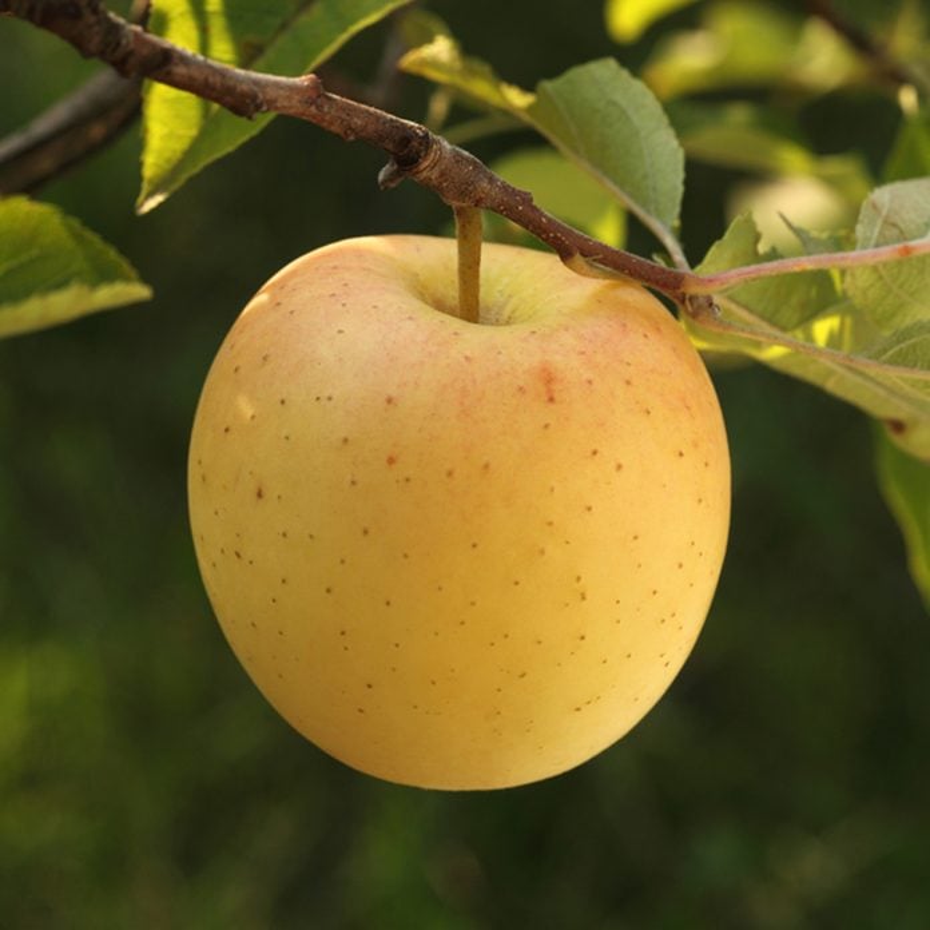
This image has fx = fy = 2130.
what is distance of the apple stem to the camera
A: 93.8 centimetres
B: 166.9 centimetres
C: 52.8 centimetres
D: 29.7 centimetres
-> D
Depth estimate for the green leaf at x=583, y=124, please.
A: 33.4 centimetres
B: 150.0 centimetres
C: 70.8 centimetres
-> A
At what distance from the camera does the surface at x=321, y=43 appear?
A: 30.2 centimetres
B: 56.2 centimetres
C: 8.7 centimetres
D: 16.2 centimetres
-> A
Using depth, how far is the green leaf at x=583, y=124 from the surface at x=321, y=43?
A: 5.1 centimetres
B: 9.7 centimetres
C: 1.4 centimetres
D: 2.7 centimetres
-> A
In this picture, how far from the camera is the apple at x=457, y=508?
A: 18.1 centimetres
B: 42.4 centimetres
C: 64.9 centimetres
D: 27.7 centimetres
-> D
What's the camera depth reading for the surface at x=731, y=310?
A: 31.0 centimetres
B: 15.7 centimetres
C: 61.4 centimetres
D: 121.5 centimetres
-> A
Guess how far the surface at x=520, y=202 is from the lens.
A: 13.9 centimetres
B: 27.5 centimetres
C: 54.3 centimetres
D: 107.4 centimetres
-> B
